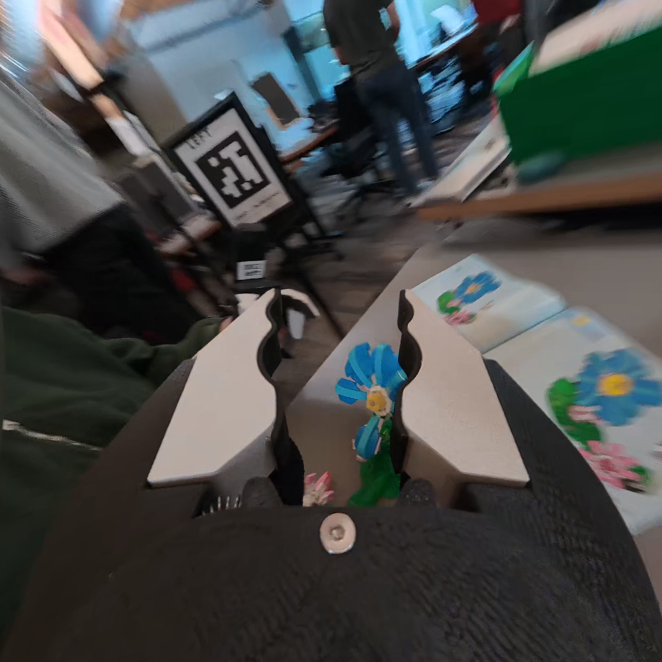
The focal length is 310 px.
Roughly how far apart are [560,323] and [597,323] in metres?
0.032

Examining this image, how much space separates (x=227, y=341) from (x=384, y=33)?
8.444 ft

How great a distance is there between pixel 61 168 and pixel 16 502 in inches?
45.23

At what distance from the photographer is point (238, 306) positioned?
1.223 feet

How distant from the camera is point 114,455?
0.069 metres

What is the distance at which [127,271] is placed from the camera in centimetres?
120.5

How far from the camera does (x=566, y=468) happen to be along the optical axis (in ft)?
0.207

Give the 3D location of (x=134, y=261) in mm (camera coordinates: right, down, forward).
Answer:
(-768, -279, 1227)

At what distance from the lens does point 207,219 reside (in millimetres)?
2054

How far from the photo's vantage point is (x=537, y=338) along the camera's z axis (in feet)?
1.113

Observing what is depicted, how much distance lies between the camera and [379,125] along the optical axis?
2.226 metres

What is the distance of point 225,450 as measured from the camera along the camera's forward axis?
0.069 metres

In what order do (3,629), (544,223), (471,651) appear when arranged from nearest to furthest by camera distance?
(471,651) < (3,629) < (544,223)

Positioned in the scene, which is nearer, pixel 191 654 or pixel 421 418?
pixel 191 654

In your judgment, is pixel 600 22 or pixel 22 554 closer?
pixel 22 554

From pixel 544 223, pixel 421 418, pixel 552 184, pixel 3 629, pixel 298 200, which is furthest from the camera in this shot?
pixel 298 200

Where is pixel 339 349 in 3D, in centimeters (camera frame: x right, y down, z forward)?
(1.4, 2.8, 51.0)

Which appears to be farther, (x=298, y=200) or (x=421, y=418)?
(x=298, y=200)

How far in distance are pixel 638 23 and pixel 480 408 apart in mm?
652

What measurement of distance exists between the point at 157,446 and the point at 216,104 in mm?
945

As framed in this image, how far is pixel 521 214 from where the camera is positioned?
19.47 inches

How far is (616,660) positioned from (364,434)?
0.864ft

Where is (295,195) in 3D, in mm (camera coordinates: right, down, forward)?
(-104, -403, 895)
